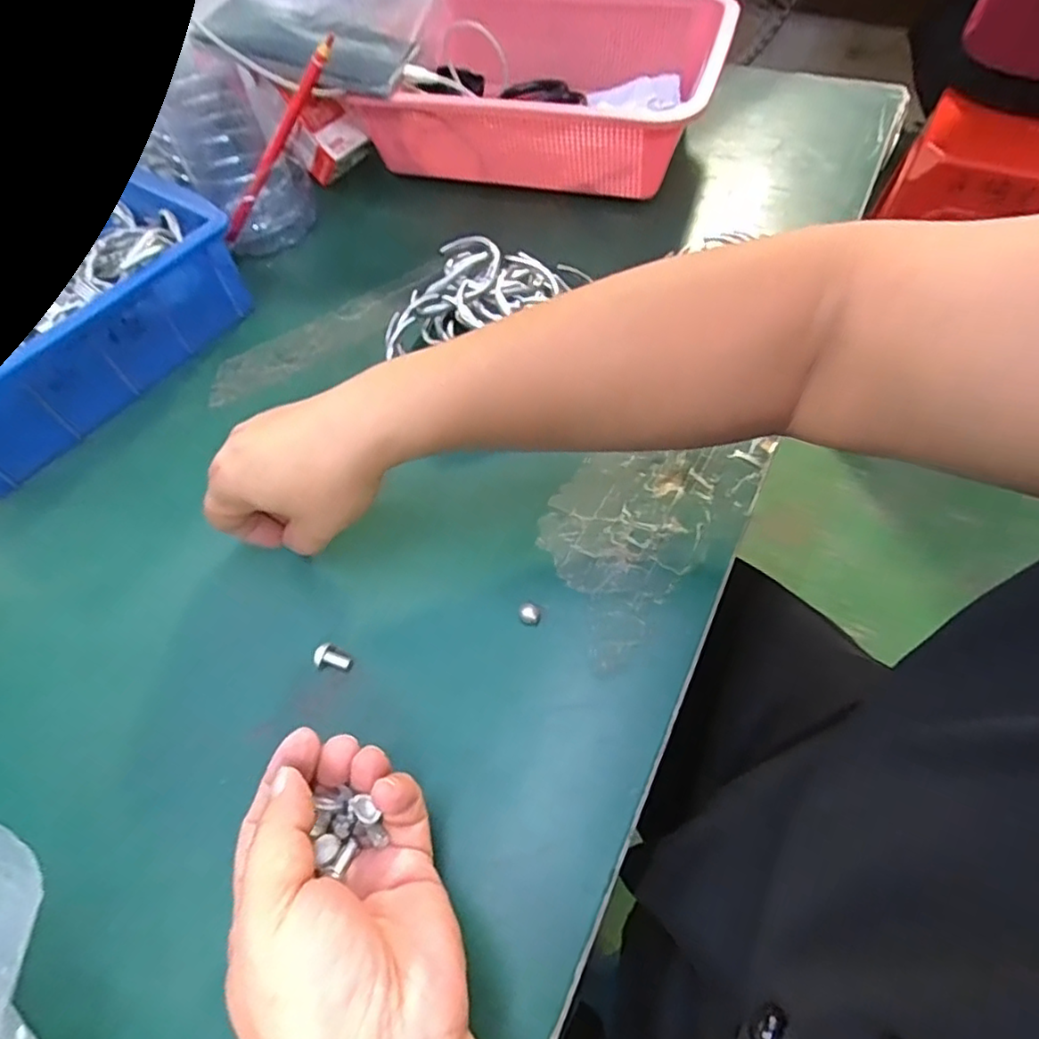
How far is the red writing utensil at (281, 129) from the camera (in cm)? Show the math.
Endpoints: (332, 35), (227, 242)
True span ≈ 17.2 cm
Span in the image = √((332 − 227)² + (242 − 35)²) = 232 px
Focal length ≈ 630 px
Distance from the camera = focal length × true span / span in the image = 630 × 17.2 / 232 = 46.7 cm
